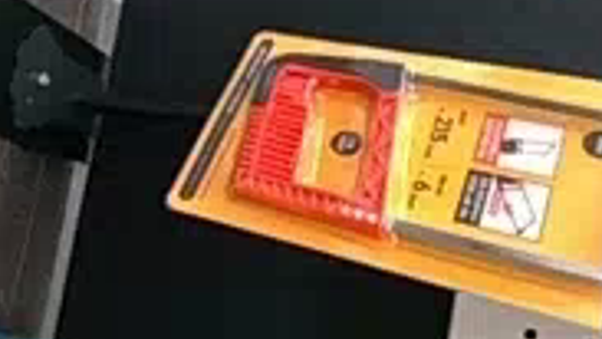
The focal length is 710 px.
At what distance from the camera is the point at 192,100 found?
1.553 feet

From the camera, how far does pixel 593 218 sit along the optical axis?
11.94 inches

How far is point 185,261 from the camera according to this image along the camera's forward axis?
0.452m

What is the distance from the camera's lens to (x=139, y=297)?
1.490ft

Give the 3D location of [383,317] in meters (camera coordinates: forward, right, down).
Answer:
(0.418, 0.046, 0.085)

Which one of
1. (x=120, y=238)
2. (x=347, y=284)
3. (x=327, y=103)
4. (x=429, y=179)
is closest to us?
(x=429, y=179)

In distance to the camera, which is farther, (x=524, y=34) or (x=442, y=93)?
(x=524, y=34)

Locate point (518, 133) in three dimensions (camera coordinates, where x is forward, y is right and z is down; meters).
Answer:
(0.328, 0.096, -0.016)

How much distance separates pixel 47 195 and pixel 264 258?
0.495ft

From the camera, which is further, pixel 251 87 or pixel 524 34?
pixel 524 34

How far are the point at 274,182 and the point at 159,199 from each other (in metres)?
0.166

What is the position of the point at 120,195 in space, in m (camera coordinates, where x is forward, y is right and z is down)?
(0.469, -0.122, 0.018)

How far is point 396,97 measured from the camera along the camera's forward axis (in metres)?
0.335

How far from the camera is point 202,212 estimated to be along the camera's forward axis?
0.322 metres

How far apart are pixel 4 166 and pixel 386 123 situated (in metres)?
0.231

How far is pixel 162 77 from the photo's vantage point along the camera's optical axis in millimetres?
481

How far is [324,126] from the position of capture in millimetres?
341

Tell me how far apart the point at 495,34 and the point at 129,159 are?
0.802 feet

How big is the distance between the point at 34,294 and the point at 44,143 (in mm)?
104

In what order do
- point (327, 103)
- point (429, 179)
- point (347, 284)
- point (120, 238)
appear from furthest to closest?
point (120, 238), point (347, 284), point (327, 103), point (429, 179)

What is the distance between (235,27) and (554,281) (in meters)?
0.273

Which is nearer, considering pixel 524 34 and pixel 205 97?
pixel 524 34

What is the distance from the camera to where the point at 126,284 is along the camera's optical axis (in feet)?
1.503
